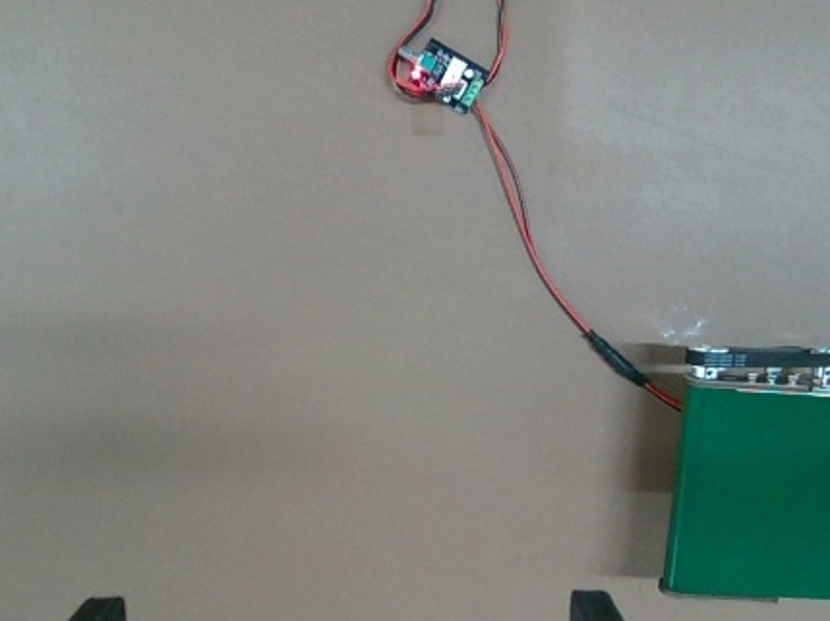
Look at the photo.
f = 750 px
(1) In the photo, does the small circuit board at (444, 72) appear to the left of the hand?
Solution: No
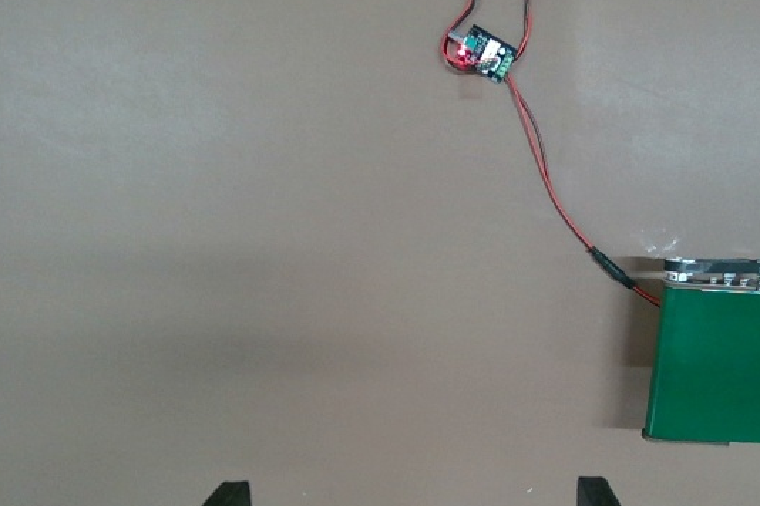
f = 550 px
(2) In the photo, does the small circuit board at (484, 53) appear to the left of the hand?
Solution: No
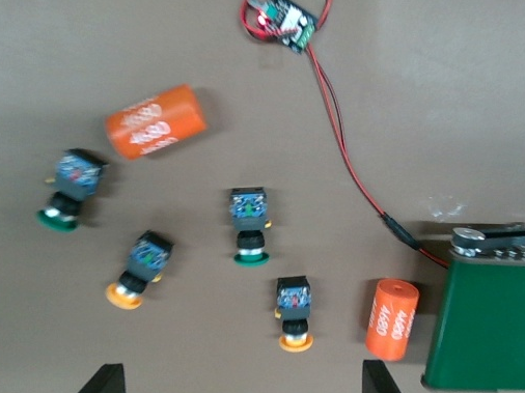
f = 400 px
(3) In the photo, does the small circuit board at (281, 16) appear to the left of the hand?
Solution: No
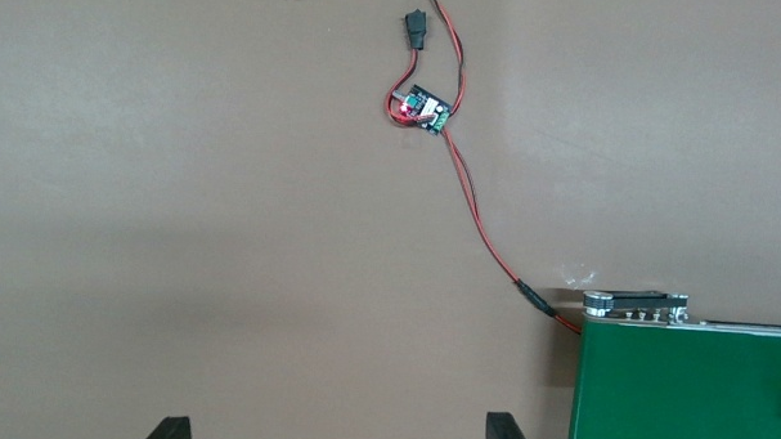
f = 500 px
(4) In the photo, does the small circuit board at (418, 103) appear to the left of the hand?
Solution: No
